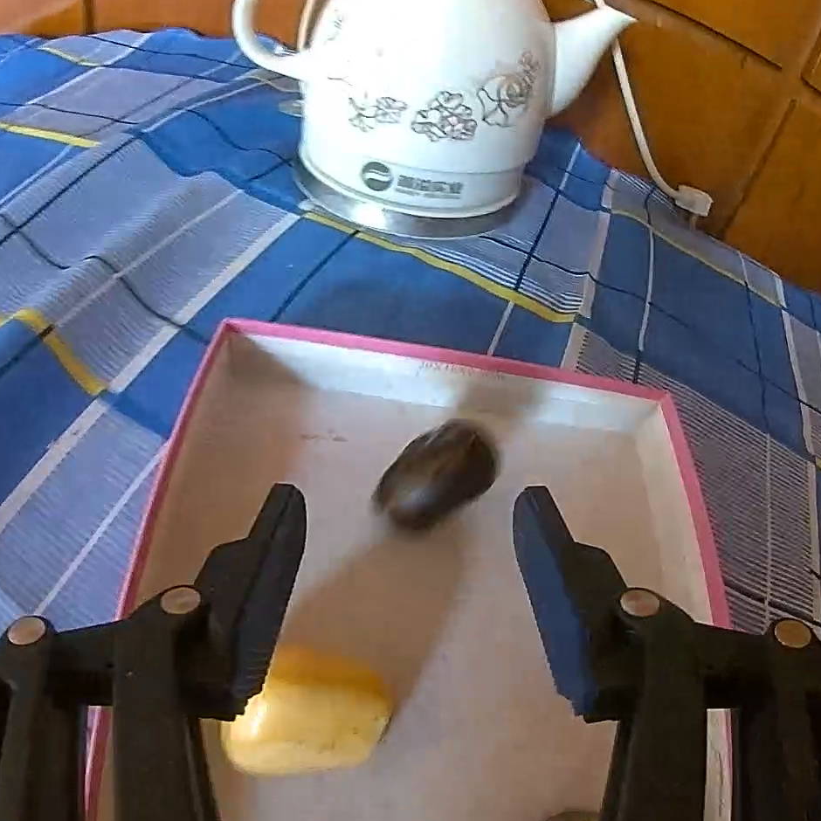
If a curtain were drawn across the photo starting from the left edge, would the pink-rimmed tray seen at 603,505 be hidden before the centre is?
no
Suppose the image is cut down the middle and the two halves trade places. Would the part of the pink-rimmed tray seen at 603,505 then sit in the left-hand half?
yes
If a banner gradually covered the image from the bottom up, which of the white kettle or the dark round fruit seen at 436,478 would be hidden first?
the dark round fruit
